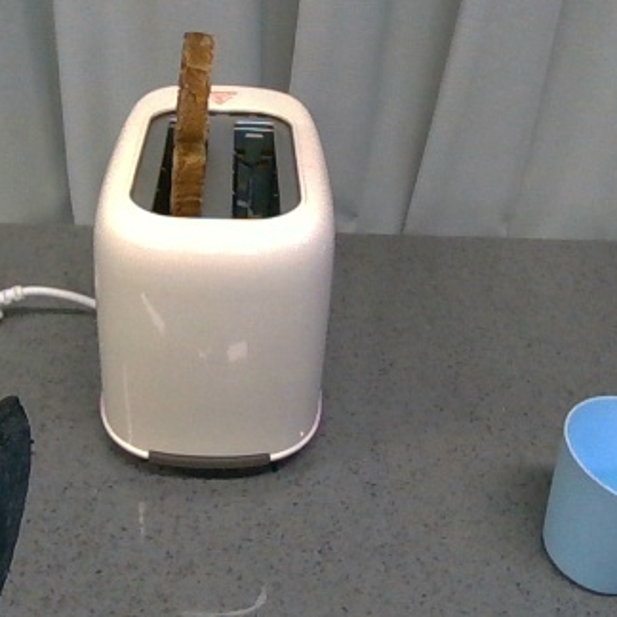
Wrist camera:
- forward gripper travel left to the toaster at pixel 216,299: 24.7cm
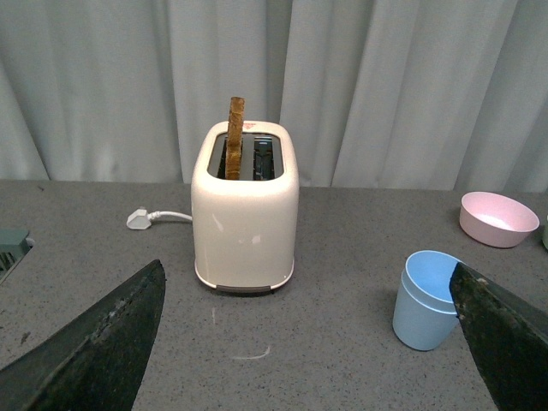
- forward gripper travel left to the toaster at pixel 244,217: 24.7cm
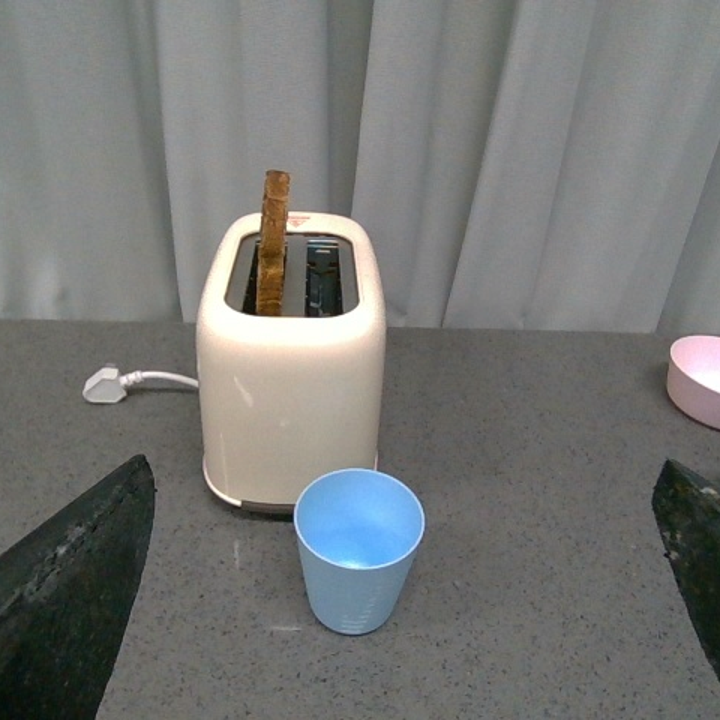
- forward gripper travel left to the toaster at pixel 290,381: 24.7cm
